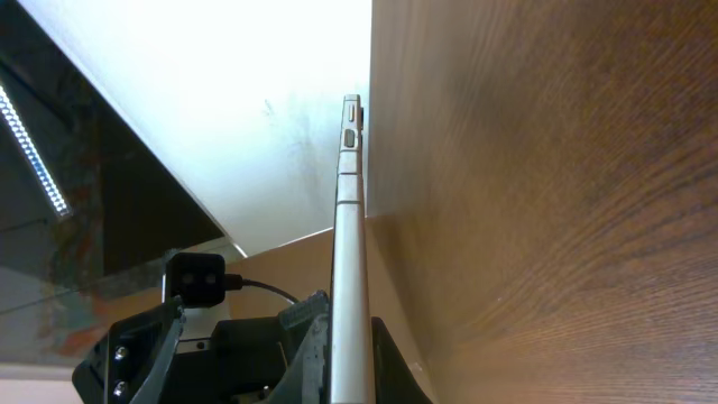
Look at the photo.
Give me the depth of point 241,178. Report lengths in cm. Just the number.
73.3

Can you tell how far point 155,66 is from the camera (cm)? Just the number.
46.7

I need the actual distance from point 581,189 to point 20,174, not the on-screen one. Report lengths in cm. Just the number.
298.7

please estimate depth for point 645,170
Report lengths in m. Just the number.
0.176

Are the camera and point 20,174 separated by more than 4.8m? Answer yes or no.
No.

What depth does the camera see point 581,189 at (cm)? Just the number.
22.0

